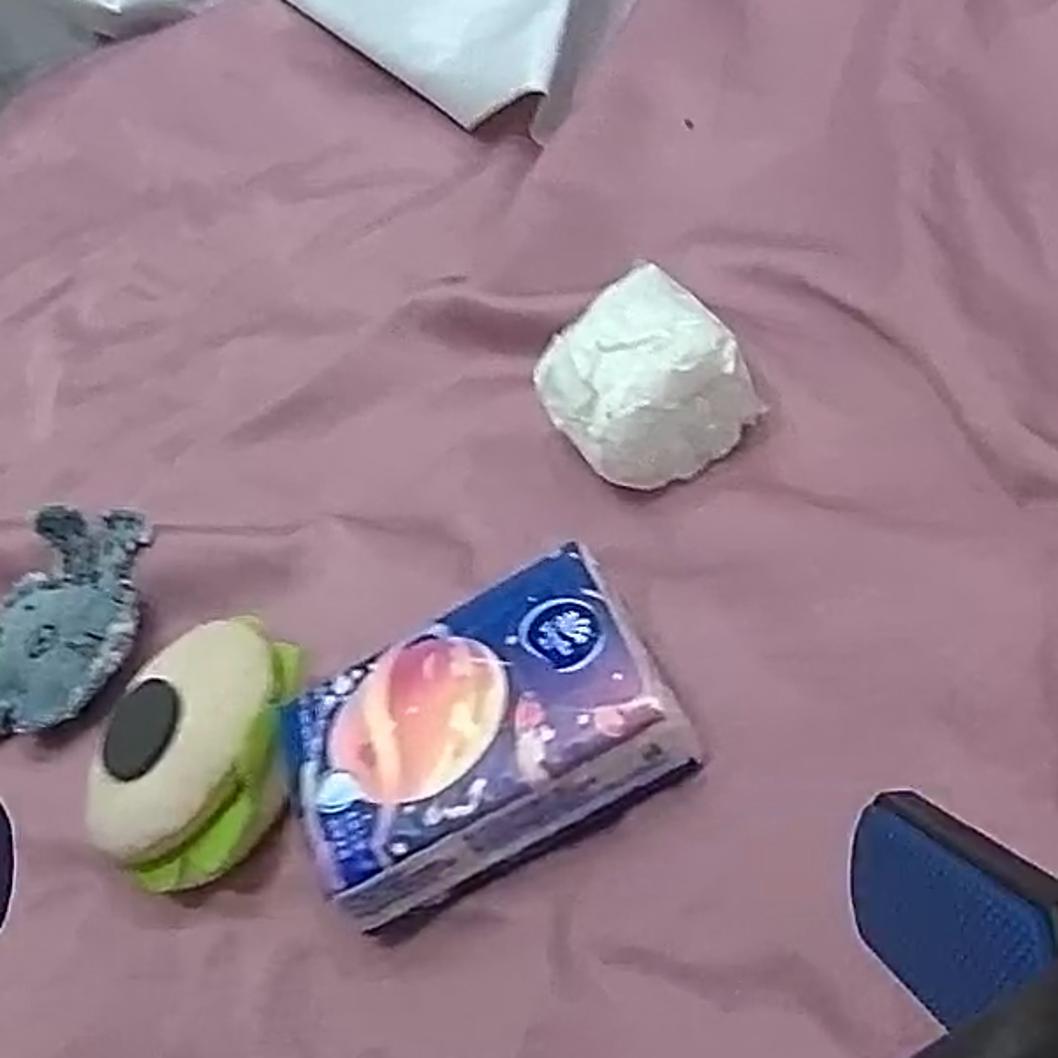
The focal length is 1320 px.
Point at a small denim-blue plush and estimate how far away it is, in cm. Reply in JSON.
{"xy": [53, 643], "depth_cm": 32.9}
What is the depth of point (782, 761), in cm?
22.4
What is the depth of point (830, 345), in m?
0.286
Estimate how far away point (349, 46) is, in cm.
51.1
